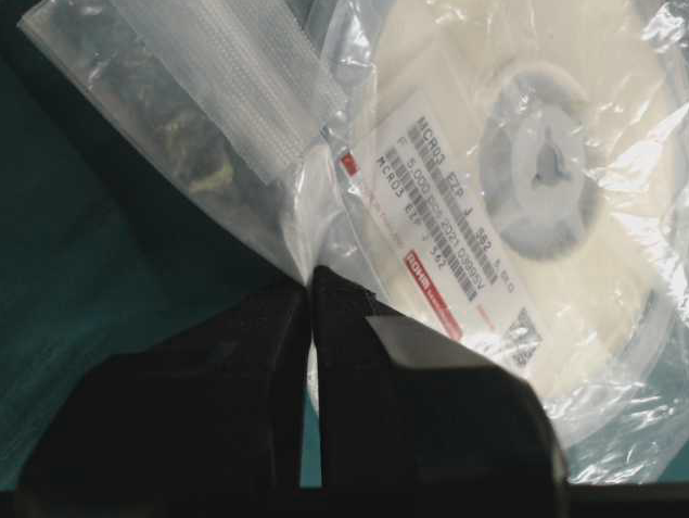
- the depth at pixel <39, 391>, in inches?
- 5.3 in
- i need the depth for pixel <52, 369>
In inches, please.
- 5.4 in
- For this image, determine the depth of pixel <53, 227>. In inches, please.
- 5.3 in
- Calculate the distance from pixel <27, 429> to pixel <28, 332>. In inches, please.
- 0.8 in
- Please determine how far apart pixel <52, 369> and pixel <65, 228> are. In inches, please.
- 1.1 in
- In this picture, how far from the camera is pixel <65, 228>, in inches?
- 5.4 in
